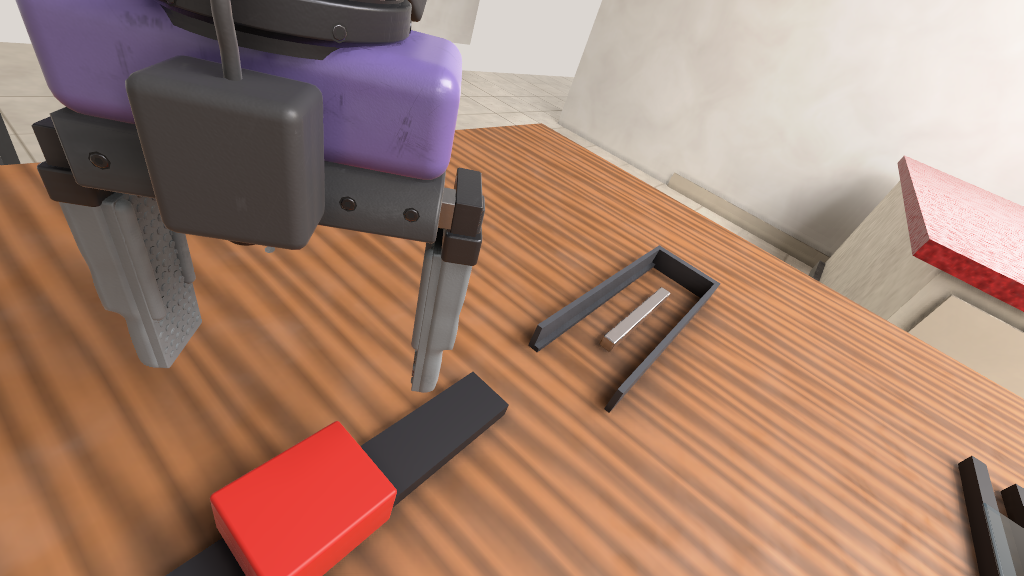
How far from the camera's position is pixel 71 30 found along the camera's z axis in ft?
0.31

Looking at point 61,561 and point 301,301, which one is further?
point 301,301

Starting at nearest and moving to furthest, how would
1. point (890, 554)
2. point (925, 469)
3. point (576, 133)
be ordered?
point (890, 554) → point (925, 469) → point (576, 133)

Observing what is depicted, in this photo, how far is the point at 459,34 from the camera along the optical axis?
552.7 centimetres

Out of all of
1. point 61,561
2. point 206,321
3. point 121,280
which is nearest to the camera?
point 121,280

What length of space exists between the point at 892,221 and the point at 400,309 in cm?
244.3

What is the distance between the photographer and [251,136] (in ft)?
0.29

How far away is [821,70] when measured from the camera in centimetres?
280.0

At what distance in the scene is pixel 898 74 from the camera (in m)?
2.59

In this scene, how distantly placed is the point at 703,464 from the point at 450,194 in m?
0.30

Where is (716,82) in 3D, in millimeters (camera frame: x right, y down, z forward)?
(1497, -1504, 3182)

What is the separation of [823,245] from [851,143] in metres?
0.69

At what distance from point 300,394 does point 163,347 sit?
0.12 meters

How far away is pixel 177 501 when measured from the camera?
21.2 cm

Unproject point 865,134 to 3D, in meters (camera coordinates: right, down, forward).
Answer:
(2.249, -0.977, 2.766)

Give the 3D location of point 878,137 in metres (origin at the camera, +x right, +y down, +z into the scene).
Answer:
(2.304, -0.946, 2.733)

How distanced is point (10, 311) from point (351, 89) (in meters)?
0.31

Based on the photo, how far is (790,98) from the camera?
2.94m

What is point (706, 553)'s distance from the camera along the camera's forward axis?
273mm

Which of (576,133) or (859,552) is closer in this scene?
(859,552)

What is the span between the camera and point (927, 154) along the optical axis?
262.1cm

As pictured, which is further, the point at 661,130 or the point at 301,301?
the point at 661,130

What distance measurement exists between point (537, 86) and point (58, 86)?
17.928 ft
